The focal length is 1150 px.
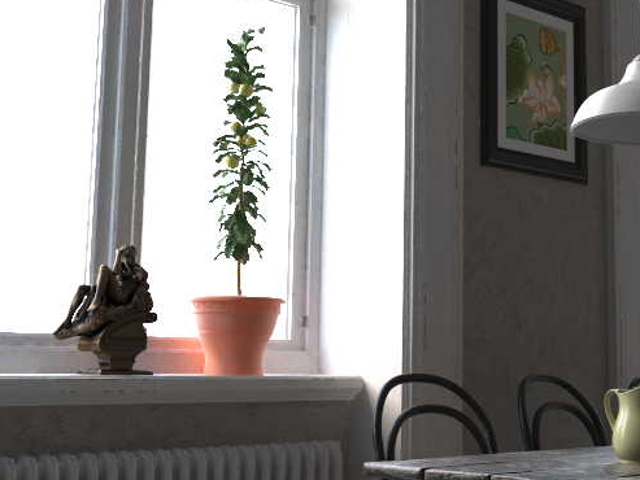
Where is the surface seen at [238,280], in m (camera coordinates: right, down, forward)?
(-0.22, 0.11, 3.19)

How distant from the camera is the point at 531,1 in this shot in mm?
3667

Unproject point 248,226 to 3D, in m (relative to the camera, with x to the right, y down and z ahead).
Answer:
(-0.19, -0.04, 3.18)

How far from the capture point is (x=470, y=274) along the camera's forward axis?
3.41 meters

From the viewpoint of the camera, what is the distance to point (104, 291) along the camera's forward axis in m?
2.93

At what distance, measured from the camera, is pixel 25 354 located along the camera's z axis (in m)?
2.91

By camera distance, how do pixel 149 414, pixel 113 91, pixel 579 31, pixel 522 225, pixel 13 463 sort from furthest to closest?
pixel 579 31 > pixel 522 225 > pixel 113 91 > pixel 149 414 > pixel 13 463

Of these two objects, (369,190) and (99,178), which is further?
(369,190)

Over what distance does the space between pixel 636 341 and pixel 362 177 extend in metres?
1.19

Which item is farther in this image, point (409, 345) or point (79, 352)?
point (409, 345)

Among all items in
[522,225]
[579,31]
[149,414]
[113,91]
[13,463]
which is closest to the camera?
[13,463]

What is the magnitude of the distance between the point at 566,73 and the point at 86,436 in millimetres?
1952

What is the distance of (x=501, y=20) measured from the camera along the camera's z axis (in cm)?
357

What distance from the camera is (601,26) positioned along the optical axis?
3.93 meters

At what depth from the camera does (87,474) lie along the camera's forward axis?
272 centimetres

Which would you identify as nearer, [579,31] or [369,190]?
[369,190]

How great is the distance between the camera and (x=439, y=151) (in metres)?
3.32

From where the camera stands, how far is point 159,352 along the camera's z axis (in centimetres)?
315

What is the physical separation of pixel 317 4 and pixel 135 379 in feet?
4.50

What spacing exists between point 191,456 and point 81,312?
449 millimetres

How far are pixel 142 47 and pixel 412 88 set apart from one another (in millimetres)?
764

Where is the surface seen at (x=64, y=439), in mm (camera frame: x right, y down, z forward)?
(-596, 466, 2794)

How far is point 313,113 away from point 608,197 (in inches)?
42.5
